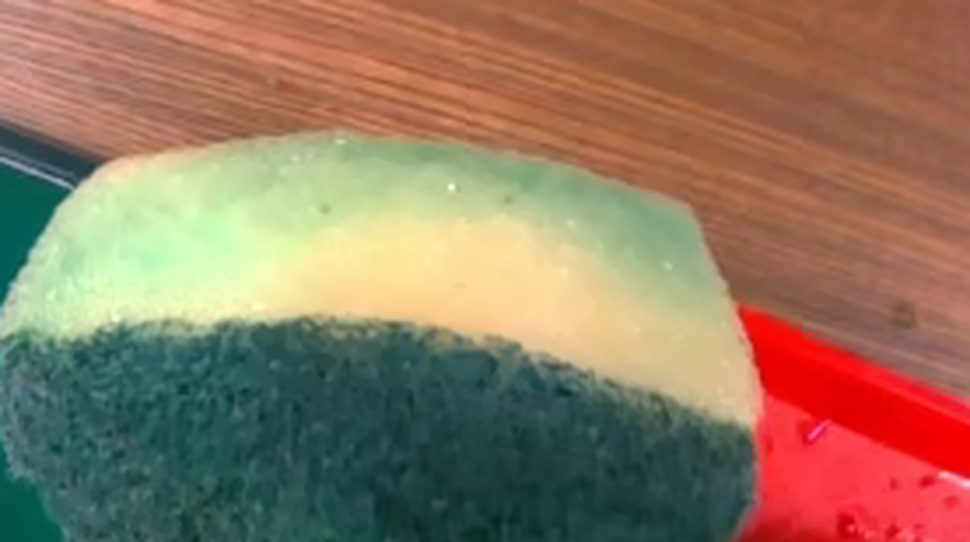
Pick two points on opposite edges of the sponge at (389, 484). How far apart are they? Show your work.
Physical size ≈ 5.3 cm
Opposite edges: (63, 532), (750, 432)
Size in pixels = sqrt((750 - 63)^2 + (532 - 432)^2) = 694 px
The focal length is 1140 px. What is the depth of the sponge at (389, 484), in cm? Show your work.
Distance = focal length * physical size / size in pixels = 1140 * 5.3 / 694 = 8.7 cm
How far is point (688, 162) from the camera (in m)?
0.280
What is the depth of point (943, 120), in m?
0.287
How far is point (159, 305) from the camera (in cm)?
8.2
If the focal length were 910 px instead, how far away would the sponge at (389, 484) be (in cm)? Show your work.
Distance = focal length * physical size / size in pixels = 910 * 5.3 / 694 = 6.9 cm
